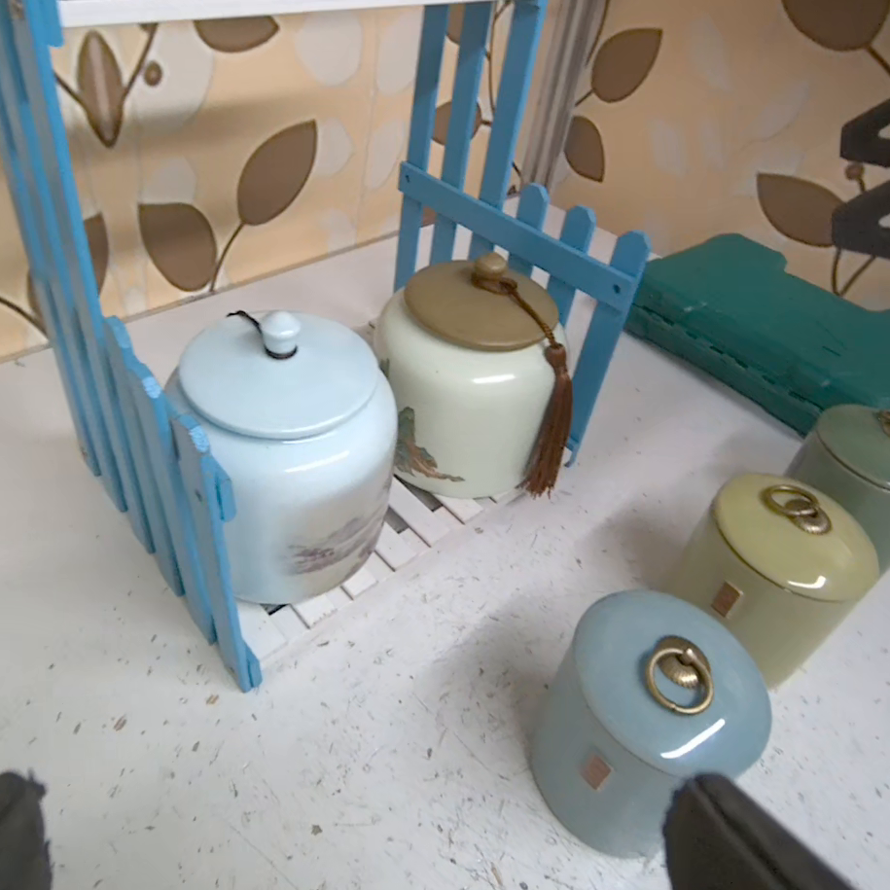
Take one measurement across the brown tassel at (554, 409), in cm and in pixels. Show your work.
Actual size: about 9.5 cm
Edges: (542, 493), (564, 347)
Size in pixels = sqrt((564 - 542)^2 + (493 - 347)^2) = 148 px
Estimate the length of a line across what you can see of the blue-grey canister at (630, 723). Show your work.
Actual size: about 11.0 cm
Edges: (546, 803), (728, 631)
Size in pixels = sqrt((728 - 546)^2 + (803 - 631)^2) = 250 px
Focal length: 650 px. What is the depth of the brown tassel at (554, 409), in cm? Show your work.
Depth = focal length * actual size / size in pixels = 650 * 9.5 / 148 = 41.7 cm
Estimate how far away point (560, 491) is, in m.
0.470
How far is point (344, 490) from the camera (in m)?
0.306
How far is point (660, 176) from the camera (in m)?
0.821
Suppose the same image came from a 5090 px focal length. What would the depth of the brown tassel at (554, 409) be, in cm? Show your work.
Depth = focal length * actual size / size in pixels = 5090 * 9.5 / 148 = 326.7 cm
